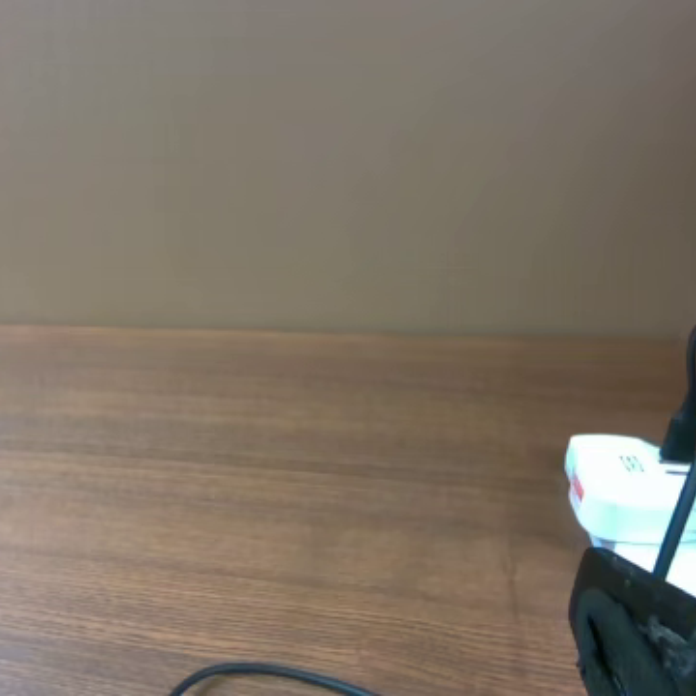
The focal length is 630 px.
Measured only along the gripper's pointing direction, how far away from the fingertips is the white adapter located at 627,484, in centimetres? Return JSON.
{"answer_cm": 18.6}
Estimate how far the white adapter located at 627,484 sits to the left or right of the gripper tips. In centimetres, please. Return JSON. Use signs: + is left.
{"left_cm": -17.9}
